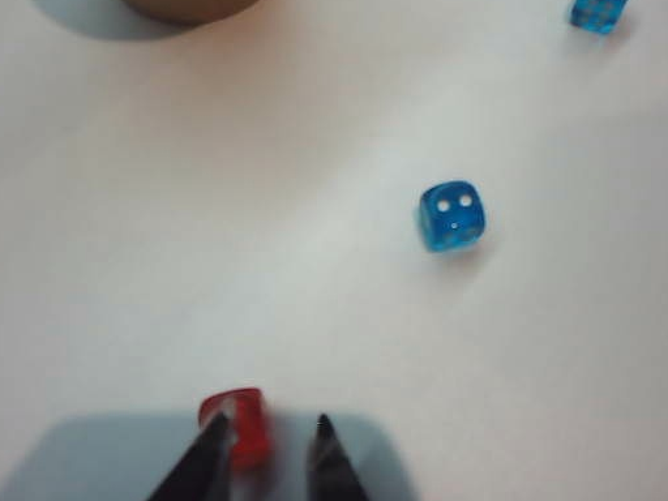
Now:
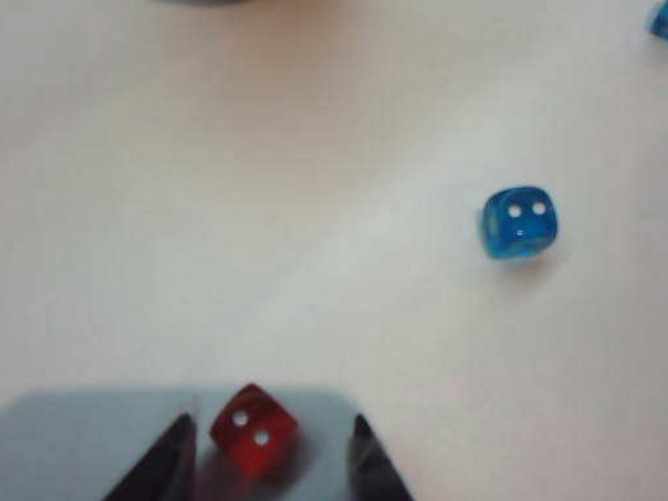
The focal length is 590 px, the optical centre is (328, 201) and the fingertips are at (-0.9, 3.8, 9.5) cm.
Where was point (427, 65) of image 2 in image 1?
[361, 75]
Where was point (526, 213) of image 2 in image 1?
[454, 206]
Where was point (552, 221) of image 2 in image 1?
[480, 212]
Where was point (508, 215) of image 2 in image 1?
[438, 210]
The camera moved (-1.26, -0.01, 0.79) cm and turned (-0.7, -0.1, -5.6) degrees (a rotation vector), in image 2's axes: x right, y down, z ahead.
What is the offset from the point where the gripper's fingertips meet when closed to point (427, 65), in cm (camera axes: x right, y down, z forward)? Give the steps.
Match in image 1: (361, 75)
Lens distortion: small
Corrected for the turn = (361, 75) rotated by (0.7, 0.1, 5.6) degrees = (375, 71)
Disparity in x = 375 - 427 = -52 px
Pixels from centre = 375 - 328 = 47 px
Depth = (focal length * move right - pixels from centre * move ahead) / disparity = (590 * (-1.26) - 47 * 0.79) / (-52) = (-743.4 - 37.13) / (-52) = -780.53 / (-52) = 15.0 cm
Right of the camera = (x - centre x) * depth / focal length = (427 - 328) * 15.0 / 590 = 2.5 cm
Down from the camera = (y - centre y) * depth / focal length = (65 - 201) * 15.0 / 590 = -3.5 cm
From the fingertips = (right, down, depth) - fingertips = (2.5, -3.5, 15.0) - (-0.9, 3.8, 9.5) = (3.4, -7.3, 5.5) cm
Between the fingers? no
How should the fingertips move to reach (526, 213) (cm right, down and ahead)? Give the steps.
Match in image 1: (454, 206)
Lens distortion: small
Corrected for the turn = (454, 206) rotated by (0.7, 0.1, 5.6) degrees = (454, 211)
Disparity in x = 454 - 526 = -72 px
Pixels from centre = 454 - 328 = 126 px
Depth = (focal length * move right - pixels from centre * move ahead) / disparity = (590 * (-1.26) - 126 * 0.79) / (-72) = (-743.4 - 99.54) / (-72) = -842.94 / (-72) = 11.7 cm
Right of the camera = (x - centre x) * depth / focal length = (526 - 328) * 11.7 / 590 = 3.9 cm
Down from the camera = (y - centre y) * depth / focal length = (213 - 201) * 11.7 / 590 = 0.2 cm
From the fingertips = (right, down, depth) - fingertips = (3.9, 0.2, 11.7) - (-0.9, 3.8, 9.5) = (4.8, -3.6, 2.2) cm
Between the fingers? no
